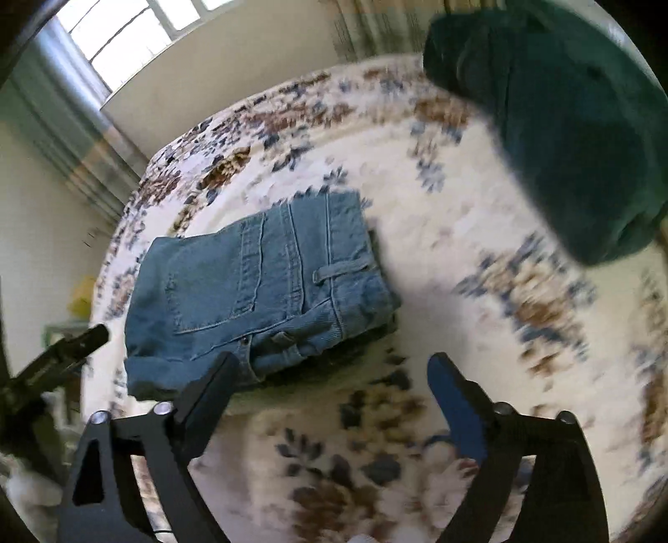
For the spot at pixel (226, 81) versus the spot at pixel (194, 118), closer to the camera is the spot at pixel (226, 81).
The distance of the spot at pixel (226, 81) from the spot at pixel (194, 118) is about 0.283 metres.
